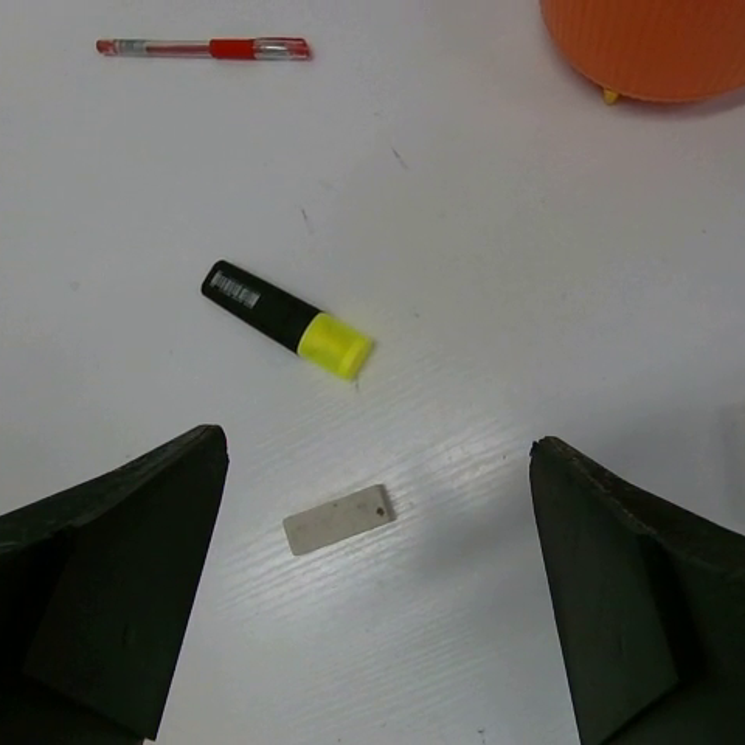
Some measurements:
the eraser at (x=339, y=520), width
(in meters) 0.021 m.
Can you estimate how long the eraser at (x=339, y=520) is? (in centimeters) 5.7 cm.
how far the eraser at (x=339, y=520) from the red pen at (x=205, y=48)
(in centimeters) 30.7 cm.
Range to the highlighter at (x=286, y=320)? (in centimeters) 33.2 cm.
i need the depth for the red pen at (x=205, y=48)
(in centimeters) 38.6 cm.
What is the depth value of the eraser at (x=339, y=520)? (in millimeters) 312 mm.
